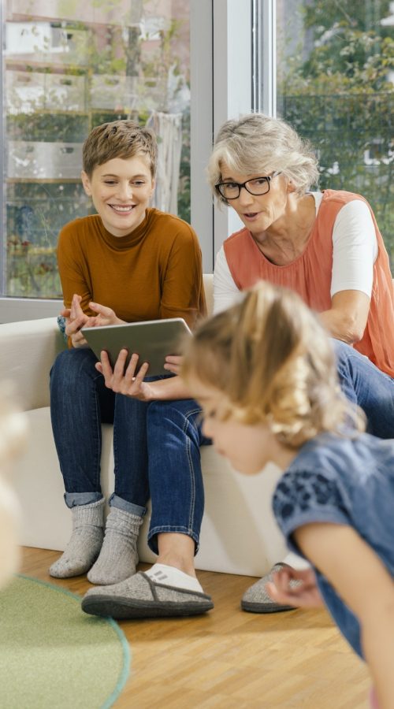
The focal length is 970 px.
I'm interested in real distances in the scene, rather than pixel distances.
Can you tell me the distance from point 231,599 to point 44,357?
0.94 metres

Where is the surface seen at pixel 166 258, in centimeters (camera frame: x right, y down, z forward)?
(-8, -25, 252)

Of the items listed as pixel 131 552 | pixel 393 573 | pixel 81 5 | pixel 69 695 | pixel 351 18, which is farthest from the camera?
pixel 81 5

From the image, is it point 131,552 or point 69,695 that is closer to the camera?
point 69,695

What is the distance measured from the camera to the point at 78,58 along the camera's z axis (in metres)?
4.08

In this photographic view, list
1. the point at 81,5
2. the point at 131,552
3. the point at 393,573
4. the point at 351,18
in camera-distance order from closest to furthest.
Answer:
the point at 393,573
the point at 131,552
the point at 351,18
the point at 81,5

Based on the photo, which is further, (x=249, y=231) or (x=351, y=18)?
(x=351, y=18)

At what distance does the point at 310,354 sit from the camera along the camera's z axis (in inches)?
43.1

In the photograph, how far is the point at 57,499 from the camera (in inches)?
102

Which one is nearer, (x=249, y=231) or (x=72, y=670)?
(x=72, y=670)

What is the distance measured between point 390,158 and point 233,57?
729mm

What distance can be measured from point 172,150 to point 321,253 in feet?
5.21

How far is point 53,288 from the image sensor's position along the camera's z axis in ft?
13.9

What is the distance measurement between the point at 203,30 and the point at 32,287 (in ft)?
4.54

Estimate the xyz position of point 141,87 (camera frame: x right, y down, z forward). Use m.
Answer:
(-0.22, -1.07, 3.90)

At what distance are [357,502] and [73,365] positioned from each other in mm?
1456

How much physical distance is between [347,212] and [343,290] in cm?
22

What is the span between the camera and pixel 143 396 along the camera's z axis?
2248 mm

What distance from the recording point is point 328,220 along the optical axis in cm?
239

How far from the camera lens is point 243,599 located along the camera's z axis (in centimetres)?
213

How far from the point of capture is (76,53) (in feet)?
13.4

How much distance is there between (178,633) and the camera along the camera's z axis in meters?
2.00

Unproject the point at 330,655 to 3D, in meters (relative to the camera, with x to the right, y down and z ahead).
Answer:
(0.26, 0.57, 1.86)
